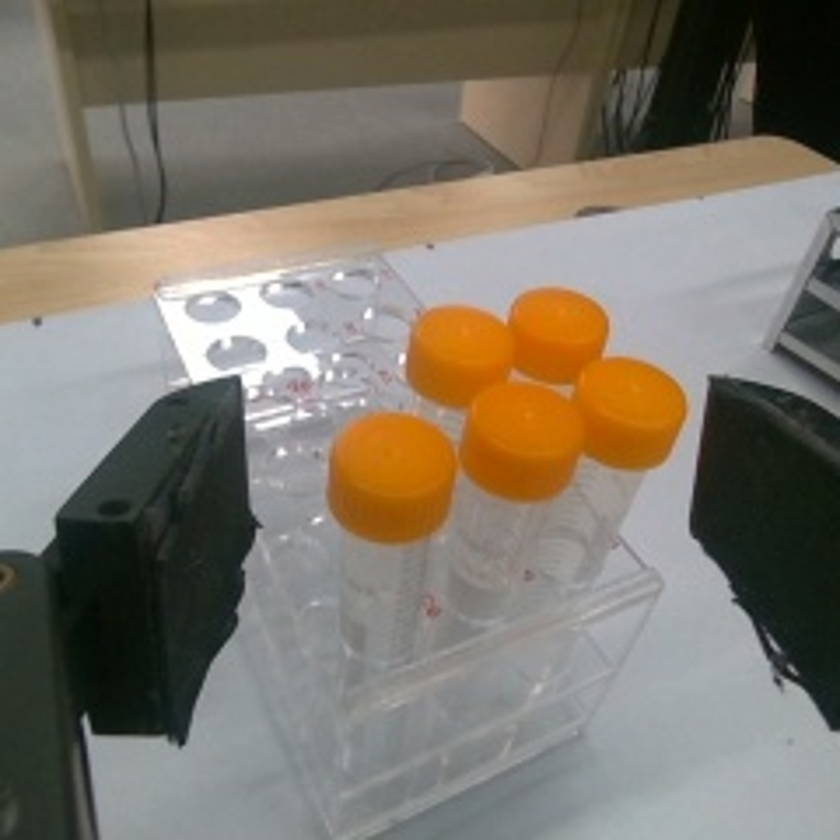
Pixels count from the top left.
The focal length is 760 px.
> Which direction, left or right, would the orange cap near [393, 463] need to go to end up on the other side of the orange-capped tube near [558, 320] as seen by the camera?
right
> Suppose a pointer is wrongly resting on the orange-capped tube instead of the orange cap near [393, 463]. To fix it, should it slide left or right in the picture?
left
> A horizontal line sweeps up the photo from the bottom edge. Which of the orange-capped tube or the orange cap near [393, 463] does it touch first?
the orange cap
